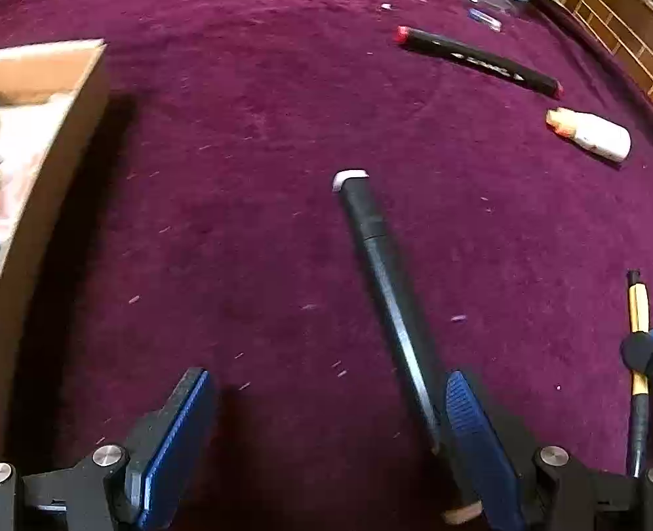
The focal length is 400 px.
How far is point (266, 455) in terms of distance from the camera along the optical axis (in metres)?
0.122

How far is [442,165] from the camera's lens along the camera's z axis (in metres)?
0.206

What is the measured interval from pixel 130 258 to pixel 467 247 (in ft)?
0.490

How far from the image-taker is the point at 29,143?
16.0 cm

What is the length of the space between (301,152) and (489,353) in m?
0.127

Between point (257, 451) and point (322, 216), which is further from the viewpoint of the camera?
point (322, 216)

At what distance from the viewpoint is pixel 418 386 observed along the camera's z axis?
0.436 ft

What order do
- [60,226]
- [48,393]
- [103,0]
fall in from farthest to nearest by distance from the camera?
[103,0], [60,226], [48,393]

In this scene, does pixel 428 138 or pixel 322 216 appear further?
pixel 428 138

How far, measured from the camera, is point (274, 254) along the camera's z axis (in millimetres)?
160

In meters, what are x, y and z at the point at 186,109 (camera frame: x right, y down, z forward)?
(-0.074, -0.082, 0.193)

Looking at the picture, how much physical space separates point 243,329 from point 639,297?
0.215 meters

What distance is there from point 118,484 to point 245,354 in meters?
0.075

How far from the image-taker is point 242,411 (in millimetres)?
128

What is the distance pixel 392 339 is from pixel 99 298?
0.112 m

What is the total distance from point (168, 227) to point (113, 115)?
0.278ft

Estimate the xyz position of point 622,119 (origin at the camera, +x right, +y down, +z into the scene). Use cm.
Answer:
(29.8, -14.8, 30.4)

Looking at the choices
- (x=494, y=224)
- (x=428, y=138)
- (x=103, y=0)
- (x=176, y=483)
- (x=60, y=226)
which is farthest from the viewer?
(x=103, y=0)

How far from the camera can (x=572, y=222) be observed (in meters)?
0.208

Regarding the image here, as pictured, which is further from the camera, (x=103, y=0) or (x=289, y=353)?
(x=103, y=0)

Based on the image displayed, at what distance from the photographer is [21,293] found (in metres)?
0.115

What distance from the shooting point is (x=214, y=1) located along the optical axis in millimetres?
259

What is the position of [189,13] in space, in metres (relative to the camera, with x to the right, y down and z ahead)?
(-0.102, -0.189, 0.245)
